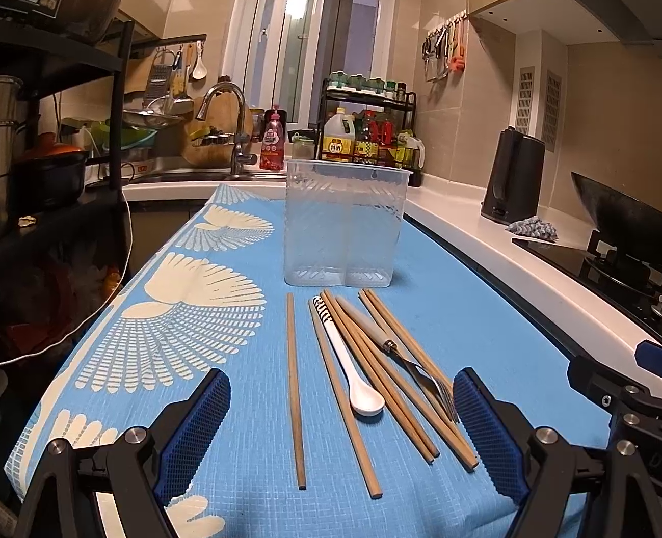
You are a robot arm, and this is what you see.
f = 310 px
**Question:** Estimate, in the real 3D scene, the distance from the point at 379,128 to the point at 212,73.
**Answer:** Around 789 mm.

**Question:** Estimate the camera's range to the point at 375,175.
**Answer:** That's 358 mm.

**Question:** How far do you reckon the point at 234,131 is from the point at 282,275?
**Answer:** Around 967 mm, point to point.

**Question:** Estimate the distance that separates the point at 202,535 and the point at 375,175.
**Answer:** Somewhere around 372 mm.

